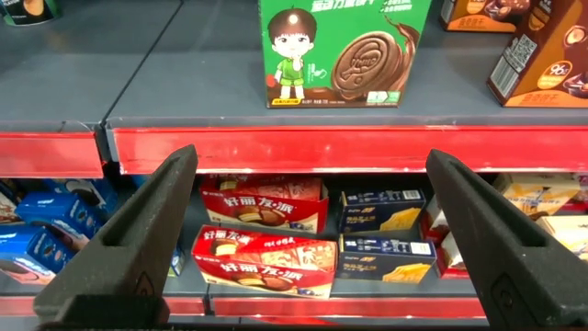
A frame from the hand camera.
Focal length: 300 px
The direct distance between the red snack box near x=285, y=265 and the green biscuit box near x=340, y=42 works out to 36.1 cm.
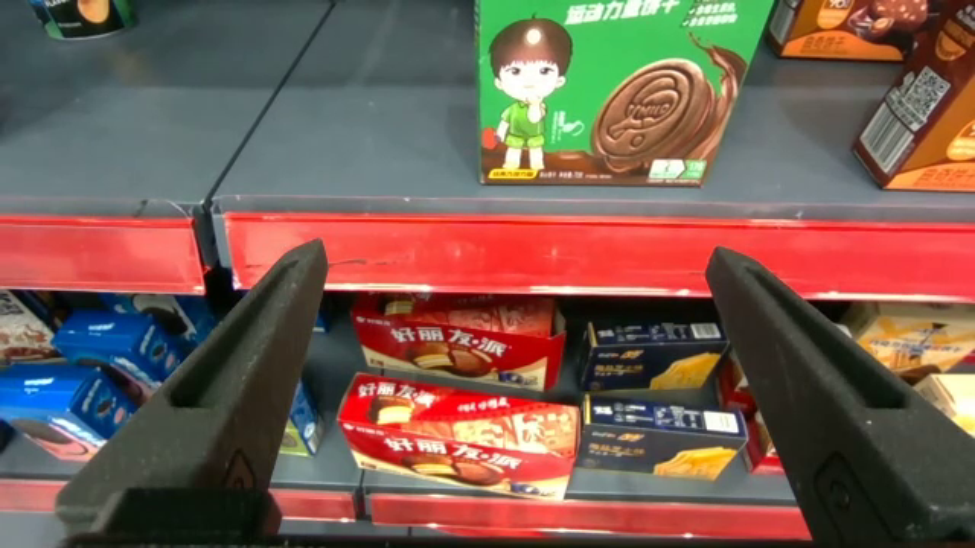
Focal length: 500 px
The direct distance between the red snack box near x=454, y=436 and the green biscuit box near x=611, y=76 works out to 37.0 cm.
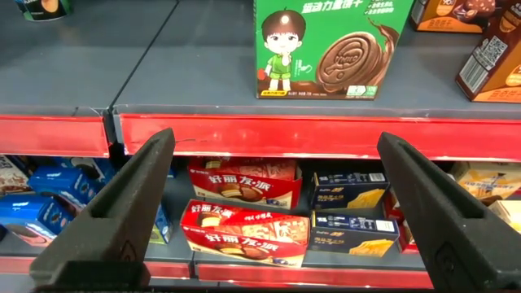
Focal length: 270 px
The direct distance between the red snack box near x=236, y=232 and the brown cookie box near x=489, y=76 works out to 40.8 cm.
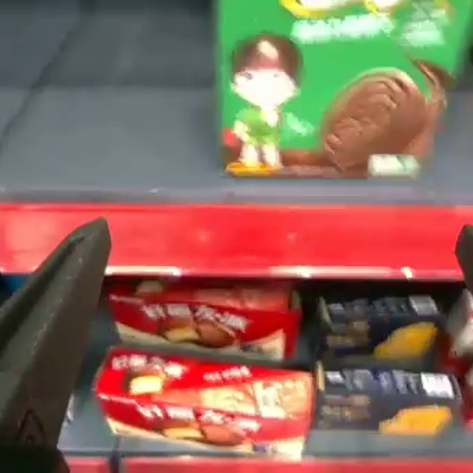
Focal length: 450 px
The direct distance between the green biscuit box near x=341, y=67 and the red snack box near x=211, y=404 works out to 37.6 cm.
